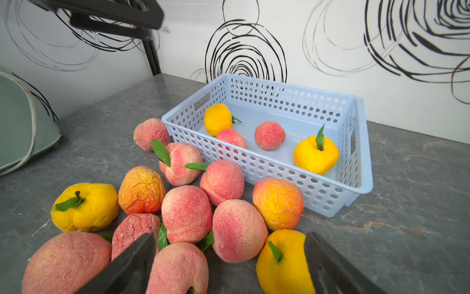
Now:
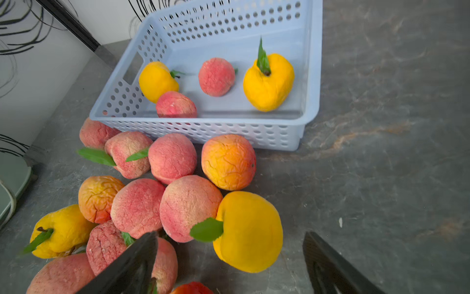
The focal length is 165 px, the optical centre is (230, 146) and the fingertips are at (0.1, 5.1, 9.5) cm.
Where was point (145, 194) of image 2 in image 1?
[201, 200]
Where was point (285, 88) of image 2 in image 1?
[331, 165]
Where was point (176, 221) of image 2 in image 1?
[235, 234]
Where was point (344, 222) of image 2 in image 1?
out of view
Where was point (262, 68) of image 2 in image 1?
[319, 143]
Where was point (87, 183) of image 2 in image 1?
[139, 170]
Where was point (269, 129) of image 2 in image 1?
[324, 189]
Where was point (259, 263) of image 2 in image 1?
out of view
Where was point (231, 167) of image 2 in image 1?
[290, 206]
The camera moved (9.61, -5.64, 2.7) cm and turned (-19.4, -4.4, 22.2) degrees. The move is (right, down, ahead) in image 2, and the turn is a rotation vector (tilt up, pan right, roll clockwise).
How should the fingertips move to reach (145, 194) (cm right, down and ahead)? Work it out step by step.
Same point in image 1: (201, 200)
Lens distortion: small
With the camera's turn undone = (201, 200) rotated by (19.4, 4.4, -22.2) degrees = (226, 147)
Shift in x = 226 - 145 = 81 px
Pixels from centre = 226 - 230 = -4 px
Depth = (focal length · move right - pixels from centre · move ahead) / shift = (165 · 9.61 - (-4) · 2.7) / 81 = (1585.65 - (-10.8)) / 81 = 1596.45 / 81 = 19.7 cm
Right of the camera ≈ -10.0 cm
Down from the camera ≈ 5.4 cm
From the fingertips = (right, down, depth) - fingertips = (-10.0, 5.4, 19.7) - (0.1, 5.1, 9.5) = (-10.1, 0.3, 10.2) cm
Would closing now pinch that exact spot? no
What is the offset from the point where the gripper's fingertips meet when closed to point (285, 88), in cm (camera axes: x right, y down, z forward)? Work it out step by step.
Same point in image 1: (331, 165)
Lens distortion: small
With the camera's turn undone = (331, 165) rotated by (19.4, 4.4, -22.2) degrees = (344, 62)
Shift in x = 344 - 285 = 59 px
Pixels from centre = 344 - 230 = 114 px
Depth = (focal length · move right - pixels from centre · move ahead) / shift = (165 · 9.61 - 114 · 2.7) / 59 = (1585.65 - 307.8) / 59 = 1277.85 / 59 = 21.7 cm
Right of the camera ≈ 7.3 cm
Down from the camera ≈ -7.0 cm
From the fingertips = (right, down, depth) - fingertips = (7.3, -7.0, 21.7) - (0.1, 5.1, 9.5) = (7.2, -12.1, 12.2) cm
Would closing now pinch that exact spot? no
